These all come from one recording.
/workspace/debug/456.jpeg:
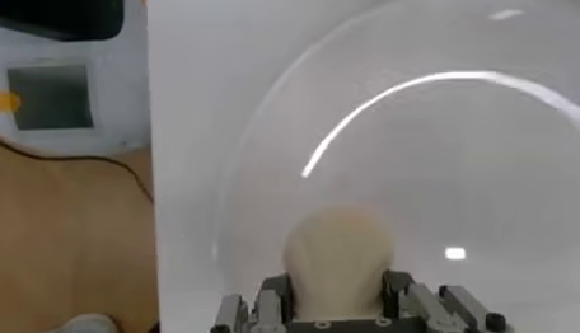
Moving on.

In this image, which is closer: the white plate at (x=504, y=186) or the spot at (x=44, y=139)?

The white plate at (x=504, y=186)

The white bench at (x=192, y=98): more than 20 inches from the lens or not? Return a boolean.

False

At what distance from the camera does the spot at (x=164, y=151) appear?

11.3 inches

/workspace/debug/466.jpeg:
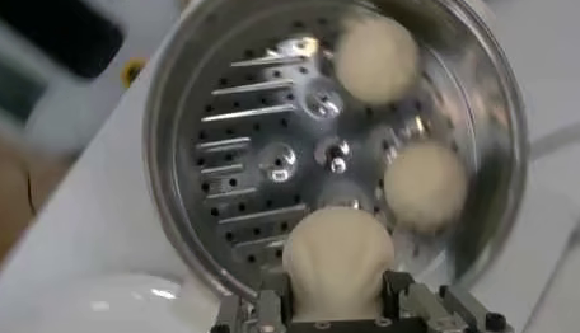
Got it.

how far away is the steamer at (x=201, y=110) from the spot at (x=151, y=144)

2.8 inches

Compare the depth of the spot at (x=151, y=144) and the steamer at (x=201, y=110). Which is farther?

The steamer at (x=201, y=110)

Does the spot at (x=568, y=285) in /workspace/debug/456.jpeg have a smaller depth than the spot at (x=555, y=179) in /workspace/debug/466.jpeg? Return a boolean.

True

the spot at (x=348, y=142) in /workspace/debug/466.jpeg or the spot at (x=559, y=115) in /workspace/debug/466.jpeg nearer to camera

The spot at (x=348, y=142) in /workspace/debug/466.jpeg

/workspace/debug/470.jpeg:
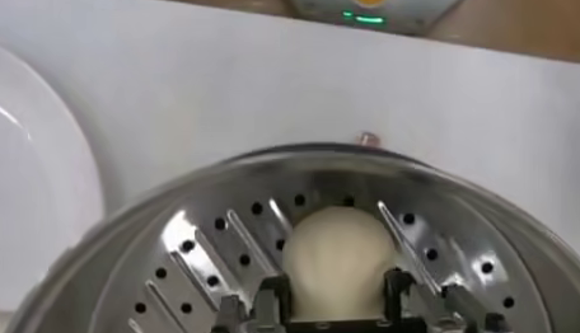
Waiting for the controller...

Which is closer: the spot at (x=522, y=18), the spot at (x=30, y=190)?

The spot at (x=30, y=190)

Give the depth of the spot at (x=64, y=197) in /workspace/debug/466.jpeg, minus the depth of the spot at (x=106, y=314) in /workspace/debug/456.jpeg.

-22.8 inches

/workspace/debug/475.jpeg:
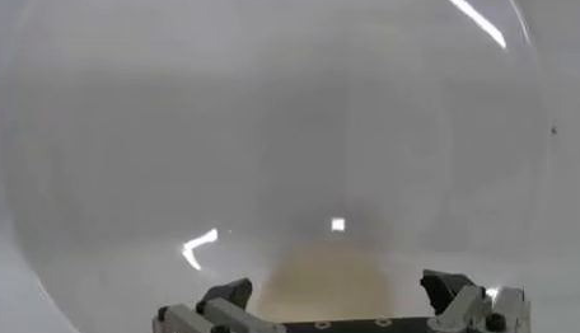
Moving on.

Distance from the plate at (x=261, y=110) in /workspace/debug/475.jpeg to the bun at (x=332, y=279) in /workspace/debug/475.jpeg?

4.4 inches

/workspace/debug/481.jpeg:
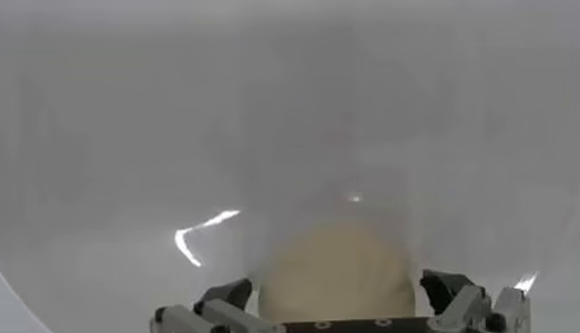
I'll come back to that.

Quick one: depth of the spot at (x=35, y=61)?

8.0 inches

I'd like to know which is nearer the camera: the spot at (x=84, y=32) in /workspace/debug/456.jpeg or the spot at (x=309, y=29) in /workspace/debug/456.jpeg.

The spot at (x=309, y=29) in /workspace/debug/456.jpeg

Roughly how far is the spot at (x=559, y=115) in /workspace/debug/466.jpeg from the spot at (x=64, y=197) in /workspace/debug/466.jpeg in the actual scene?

25.8 inches

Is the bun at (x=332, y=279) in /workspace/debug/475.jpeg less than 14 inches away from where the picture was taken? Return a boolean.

True

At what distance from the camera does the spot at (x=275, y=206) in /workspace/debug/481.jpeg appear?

8.7 inches

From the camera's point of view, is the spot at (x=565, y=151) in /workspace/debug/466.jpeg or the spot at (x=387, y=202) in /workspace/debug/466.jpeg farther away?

The spot at (x=565, y=151) in /workspace/debug/466.jpeg

